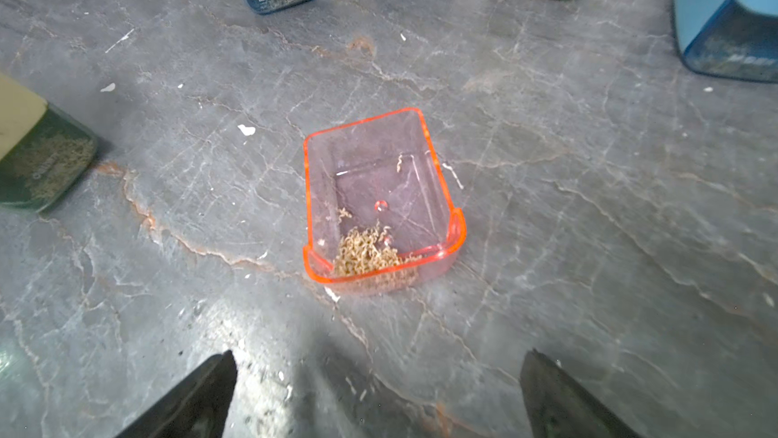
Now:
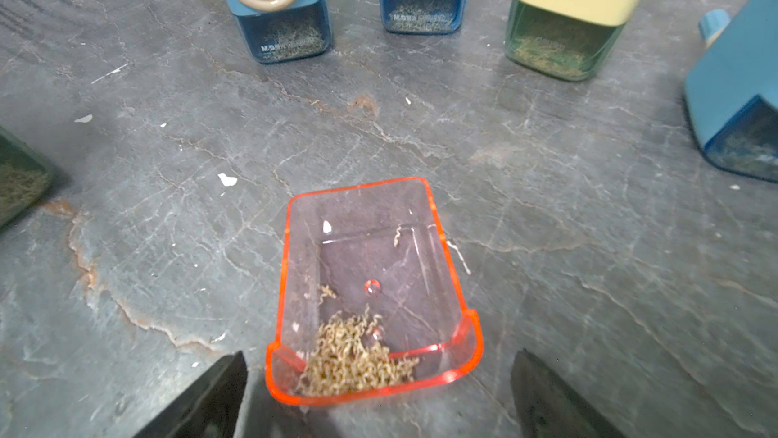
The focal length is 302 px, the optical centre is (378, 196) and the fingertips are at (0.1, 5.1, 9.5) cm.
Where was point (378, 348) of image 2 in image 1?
[388, 249]
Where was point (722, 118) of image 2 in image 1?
[700, 23]
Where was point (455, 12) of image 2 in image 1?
out of view
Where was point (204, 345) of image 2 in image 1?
[251, 262]
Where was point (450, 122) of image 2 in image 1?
[443, 54]
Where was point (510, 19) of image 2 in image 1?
out of view
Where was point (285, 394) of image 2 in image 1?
[322, 276]
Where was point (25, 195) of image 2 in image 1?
[80, 160]
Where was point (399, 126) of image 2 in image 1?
[396, 63]
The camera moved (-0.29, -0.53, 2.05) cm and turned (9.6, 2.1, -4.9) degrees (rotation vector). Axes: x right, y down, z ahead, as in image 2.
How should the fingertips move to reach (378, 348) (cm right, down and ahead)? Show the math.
In image 1: (388, 249)
Lens distortion: small, but non-square pixels can throw off triangulation
Estimated depth ≈ 10.5 cm
Right of the camera ≈ 0.0 cm
Down from the camera ≈ 4.9 cm
From the fingertips = (right, down, depth) − fingertips = (0.0, 4.9, 10.5) − (0.1, 5.1, 9.5) = (-0.1, -0.2, 1.0) cm
Would the fingertips close on that exact spot? maybe
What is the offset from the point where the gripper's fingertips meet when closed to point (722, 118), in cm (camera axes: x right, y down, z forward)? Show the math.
In image 1: (700, 23)
Lens distortion: small
Without the rotation = (700, 23) rotated by (-9.6, -2.1, 4.9) degrees = (667, 114)
Disparity in x = 667 − 722 = -55 px
Pixels from centre = 667 − 378 = 289 px
Depth = (focal length × move right − pixels from centre × move ahead) ÷ disparity = (302 × (-0.29) − 289 × 2.05) ÷ (-55) = (-87.58 − 592.45) ÷ (-55) = -680.03 ÷ (-55) = 12.4 cm
Right of the camera ≈ 14.2 cm
Down from the camera ≈ -3.0 cm
From the fingertips = (right, down, depth) − fingertips = (14.2, -3.0, 12.4) − (0.1, 5.1, 9.5) = (14.1, -8.1, 2.9) cm
Would the fingertips close on that exact spot? no
